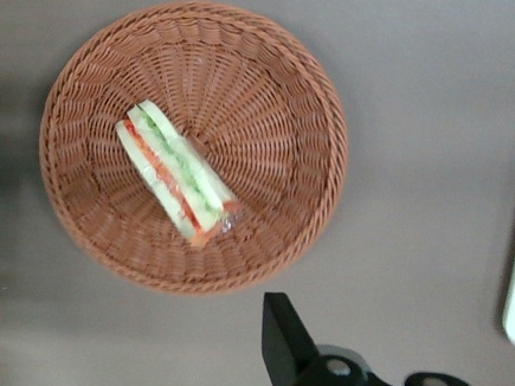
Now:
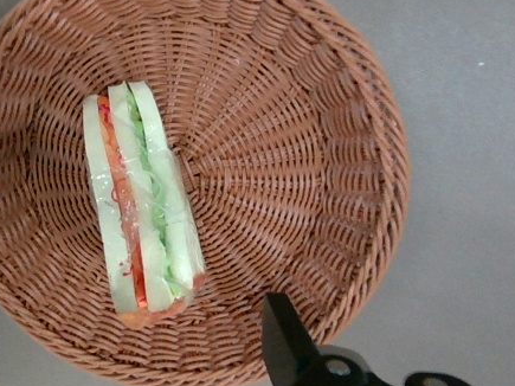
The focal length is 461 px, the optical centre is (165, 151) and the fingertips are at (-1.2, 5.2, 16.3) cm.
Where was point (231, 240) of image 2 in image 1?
[247, 175]
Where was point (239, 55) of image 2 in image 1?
[200, 56]
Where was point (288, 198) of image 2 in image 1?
[271, 133]
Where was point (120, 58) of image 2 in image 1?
[126, 90]
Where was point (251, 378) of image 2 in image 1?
[294, 255]
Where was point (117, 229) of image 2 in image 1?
[168, 194]
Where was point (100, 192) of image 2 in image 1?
[149, 178]
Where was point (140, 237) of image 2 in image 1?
[183, 193]
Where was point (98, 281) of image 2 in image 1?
[174, 237]
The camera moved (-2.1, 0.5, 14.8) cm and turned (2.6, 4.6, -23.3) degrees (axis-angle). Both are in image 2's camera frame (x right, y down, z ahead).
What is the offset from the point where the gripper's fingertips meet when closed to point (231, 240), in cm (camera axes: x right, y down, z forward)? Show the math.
In image 1: (247, 175)
Lens distortion: small
With the camera's turn undone = (247, 175) rotated by (-2.6, -4.6, 23.3) degrees = (190, 218)
Parallax in x = 190 - 231 = -41 px
Pixels from centre = 190 - 165 = 25 px
Depth = (focal length · move right - pixels from centre · move ahead) / parallax = (461 · (-2.1) - 25 · 14.8) / (-41) = (-968.1 - 370) / (-41) = -1338.1 / (-41) = 32.6 cm
Right of the camera = (x - centre x) · depth / focal length = (231 - 165) · 32.6 / 461 = 4.7 cm
Down from the camera = (y - centre y) · depth / focal length = (240 - 151) · 32.6 / 461 = 6.3 cm
Offset = (right, down, depth) - fingertips = (4.7, 6.3, 32.6) - (-1.2, 5.2, 16.3) = (5.9, 1.1, 16.3) cm
Between the fingers? no
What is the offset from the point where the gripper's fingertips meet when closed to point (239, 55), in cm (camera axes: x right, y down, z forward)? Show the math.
In image 1: (200, 56)
Lens distortion: small
With the camera's turn undone = (200, 56) rotated by (-2.6, -4.6, 23.3) degrees = (194, 91)
Parallax in x = 194 - 239 = -45 px
Pixels from centre = 194 - 165 = 29 px
Depth = (focal length · move right - pixels from centre · move ahead) / parallax = (461 · (-2.1) - 29 · 14.8) / (-45) = (-968.1 - 429.2) / (-45) = -1397.3 / (-45) = 31.1 cm
Right of the camera = (x - centre x) · depth / focal length = (239 - 165) · 31.1 / 461 = 5.0 cm
Down from the camera = (y - centre y) · depth / focal length = (55 - 151) · 31.1 / 461 = -6.5 cm
Offset = (right, down, depth) - fingertips = (5.0, -6.5, 31.1) - (-1.2, 5.2, 16.3) = (6.2, -11.7, 14.8) cm
Between the fingers? no
